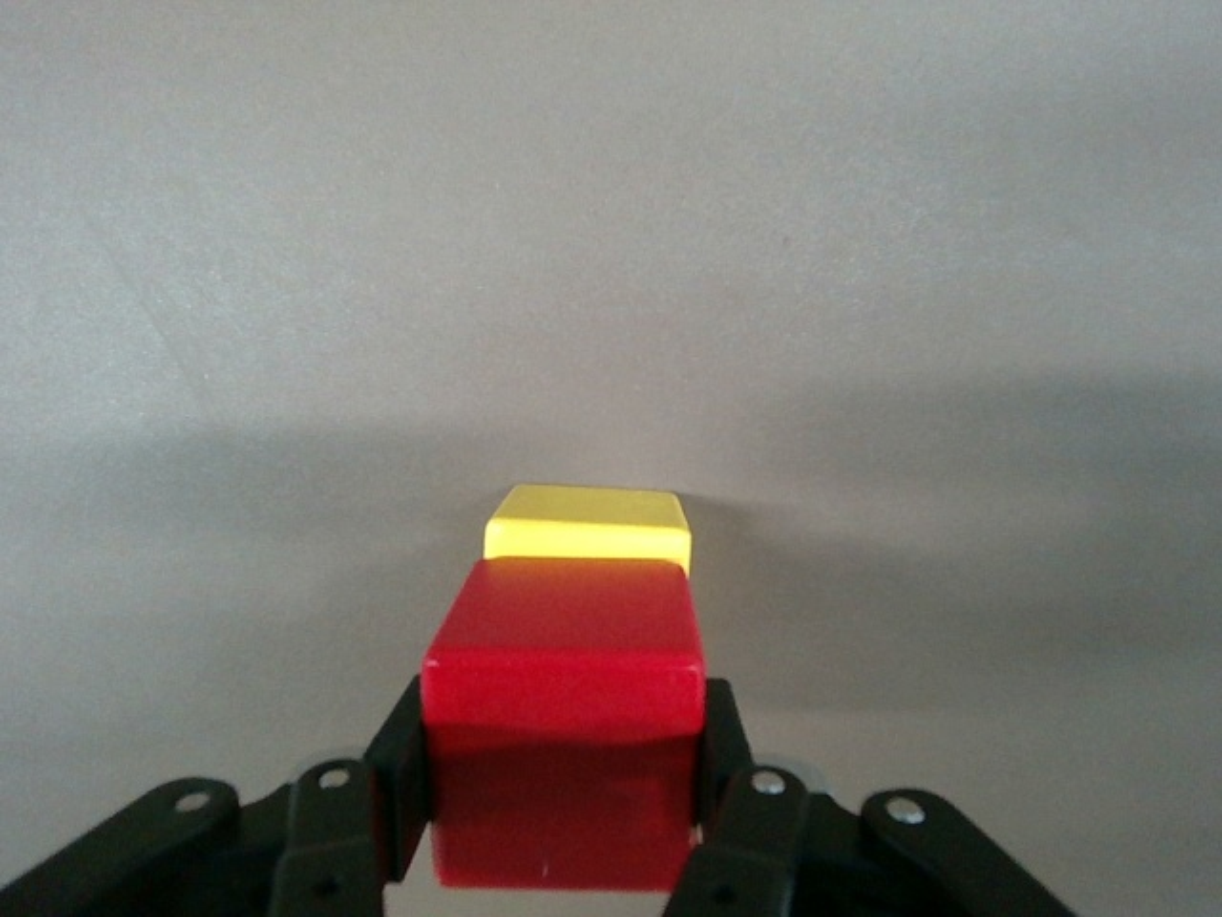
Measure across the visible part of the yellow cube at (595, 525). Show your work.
Real span ≈ 4.9 cm
Edges: (490, 519), (691, 532)
Span in pixels = √((691 − 490)² + (532 − 519)²) = 201 px
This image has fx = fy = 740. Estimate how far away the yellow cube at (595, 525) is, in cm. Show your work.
Distance = focal length × real span / span in pixels = 740 × 4.9 / 201 = 18.0 cm
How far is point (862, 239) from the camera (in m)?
0.217
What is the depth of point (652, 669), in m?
0.135
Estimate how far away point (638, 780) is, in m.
0.139
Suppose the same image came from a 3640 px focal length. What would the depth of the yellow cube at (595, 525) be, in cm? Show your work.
Distance = focal length × real span / span in pixels = 3640 × 4.9 / 201 = 88.7 cm
